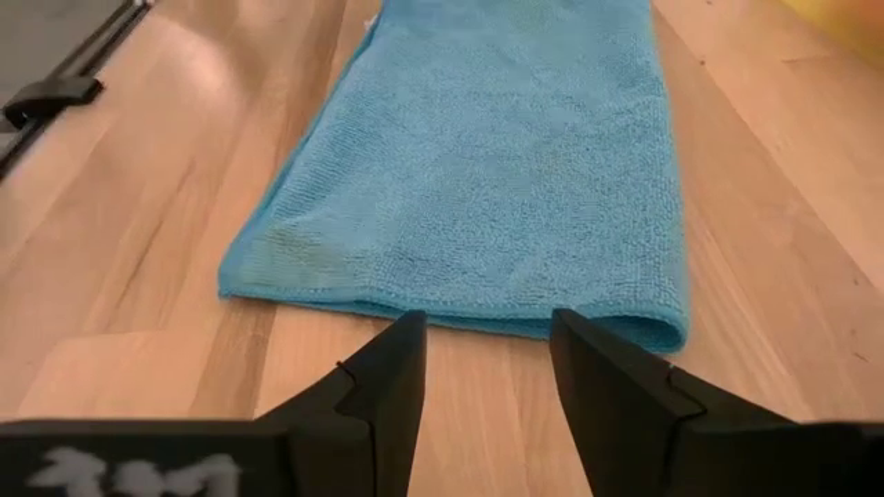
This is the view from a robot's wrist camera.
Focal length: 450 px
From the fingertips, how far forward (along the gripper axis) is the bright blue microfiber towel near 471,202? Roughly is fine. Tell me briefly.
About 11 centimeters.
